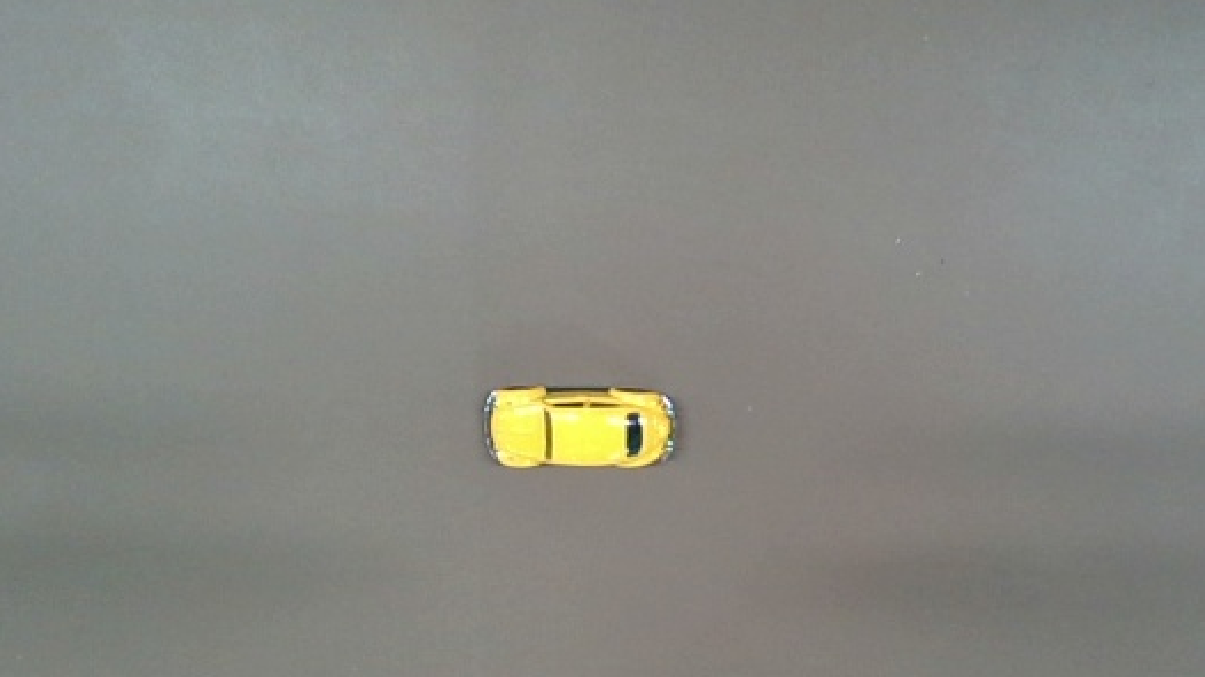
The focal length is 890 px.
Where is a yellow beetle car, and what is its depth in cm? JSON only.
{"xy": [538, 425], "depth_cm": 51.2}
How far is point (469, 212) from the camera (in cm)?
50.8
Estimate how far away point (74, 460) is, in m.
0.54
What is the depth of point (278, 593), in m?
0.56
